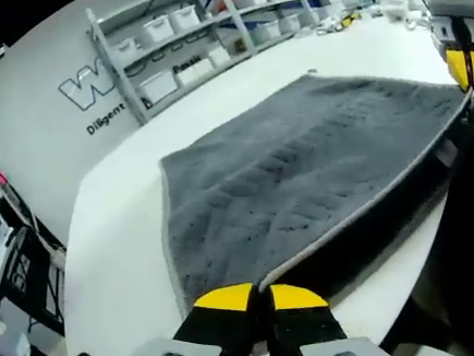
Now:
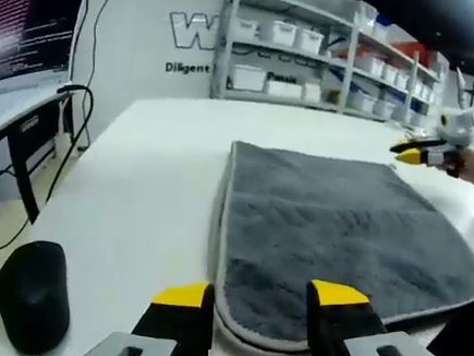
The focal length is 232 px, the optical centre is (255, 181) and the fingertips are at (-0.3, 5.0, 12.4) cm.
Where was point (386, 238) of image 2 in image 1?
[323, 155]
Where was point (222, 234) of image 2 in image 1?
[170, 259]
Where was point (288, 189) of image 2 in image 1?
[213, 175]
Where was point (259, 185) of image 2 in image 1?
[189, 189]
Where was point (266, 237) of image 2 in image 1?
[205, 237]
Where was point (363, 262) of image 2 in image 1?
[305, 198]
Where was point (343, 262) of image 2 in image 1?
[284, 211]
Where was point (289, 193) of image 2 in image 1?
[215, 178]
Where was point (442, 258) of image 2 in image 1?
[391, 129]
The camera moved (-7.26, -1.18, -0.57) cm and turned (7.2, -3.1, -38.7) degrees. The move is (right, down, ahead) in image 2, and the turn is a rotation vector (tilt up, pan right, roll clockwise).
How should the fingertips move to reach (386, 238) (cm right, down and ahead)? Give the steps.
Match in image 1: (323, 155)
Lens distortion: too large to triangulate
Depth: about 21.6 cm
Right of the camera: about 14.1 cm
Down from the camera: about 6.1 cm
Offset = (right, down, depth) - fingertips = (14.1, 6.1, 21.6) - (-0.3, 5.0, 12.4) = (14.4, 1.1, 9.2) cm
If I closed now, would that point be between the fingertips? no
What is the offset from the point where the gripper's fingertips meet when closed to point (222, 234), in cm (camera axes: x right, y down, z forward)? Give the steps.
Match in image 1: (170, 259)
Lens distortion: too large to triangulate
Depth: about 19.5 cm
Right of the camera = (x - centre x) * depth / focal length = (222 - 255) * 19.5 / 232 = -2.8 cm
Down from the camera = (y - centre y) * depth / focal length = (234 - 181) * 19.5 / 232 = 4.5 cm
Offset = (right, down, depth) - fingertips = (-2.8, 4.5, 19.5) - (-0.3, 5.0, 12.4) = (-2.5, -0.5, 7.1) cm
If I closed now, would that point be between the fingertips? no
